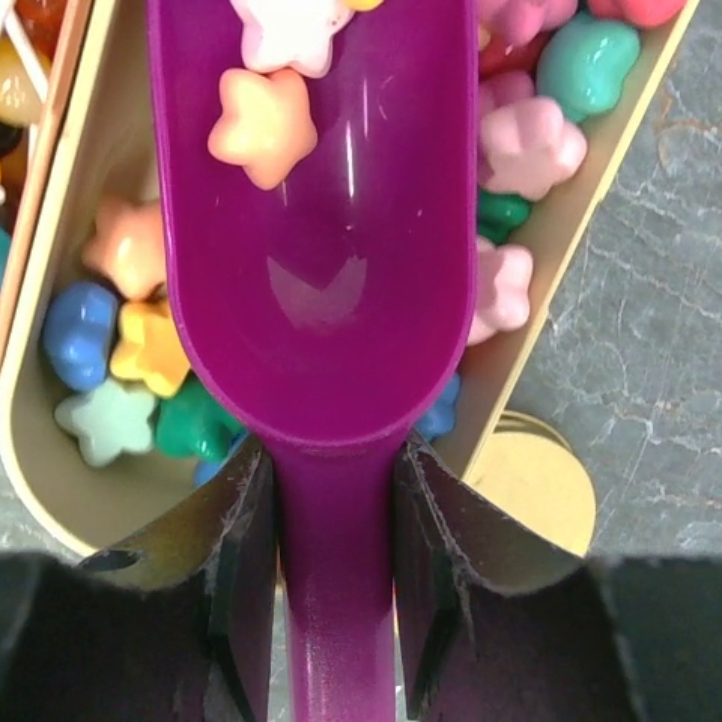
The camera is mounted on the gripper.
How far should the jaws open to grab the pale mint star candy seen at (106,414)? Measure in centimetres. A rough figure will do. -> 2
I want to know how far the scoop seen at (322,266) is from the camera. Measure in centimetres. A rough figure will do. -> 15
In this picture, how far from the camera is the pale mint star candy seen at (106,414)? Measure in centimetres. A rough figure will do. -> 15
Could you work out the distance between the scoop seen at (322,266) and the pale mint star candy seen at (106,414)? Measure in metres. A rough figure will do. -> 0.06
